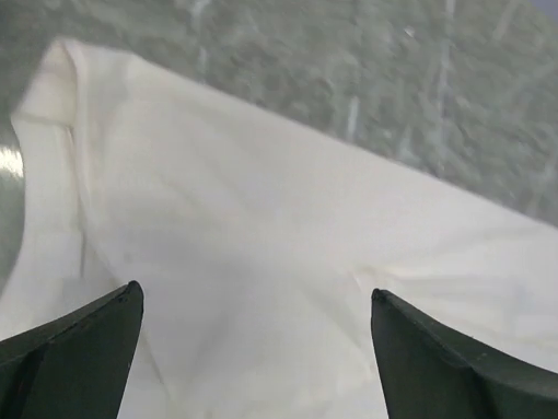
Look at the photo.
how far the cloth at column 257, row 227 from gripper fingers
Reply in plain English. Distance is 18.2 cm.
